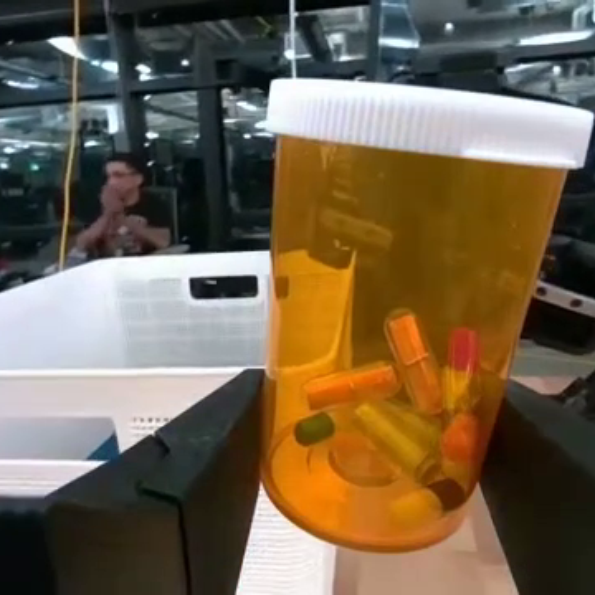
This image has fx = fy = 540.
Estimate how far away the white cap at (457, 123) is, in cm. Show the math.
Actual size ≈ 4.2 cm
Opposite edges: (270, 102), (589, 139)
Size in the image = √((589 − 270)² + (139 − 102)²) = 321 px
Depth = focal length × actual size ÷ size in the image = 540 × 4.2 ÷ 321 = 7.1 cm
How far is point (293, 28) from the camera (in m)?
3.27
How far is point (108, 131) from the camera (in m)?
3.37
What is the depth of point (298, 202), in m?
0.08
